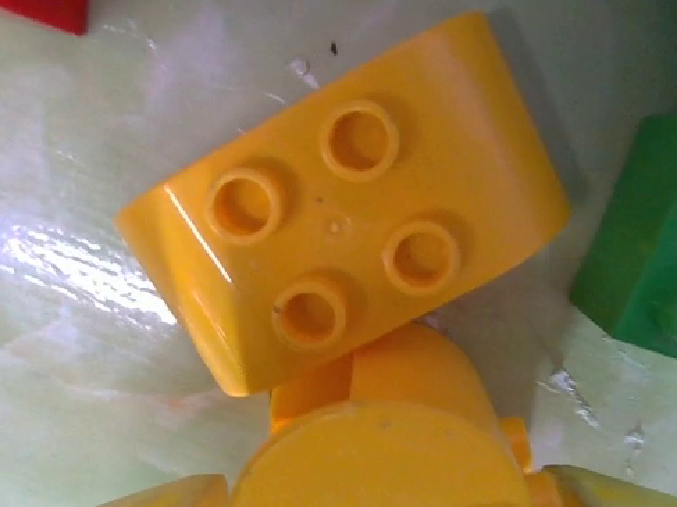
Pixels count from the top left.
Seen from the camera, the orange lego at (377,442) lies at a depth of 6.3 centimeters.
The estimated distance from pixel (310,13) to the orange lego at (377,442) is 6.2 centimeters.
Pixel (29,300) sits 9.6 centimeters from the camera.
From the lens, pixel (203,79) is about 8.6 centimeters away.
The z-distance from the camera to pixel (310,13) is 8.3 centimeters.
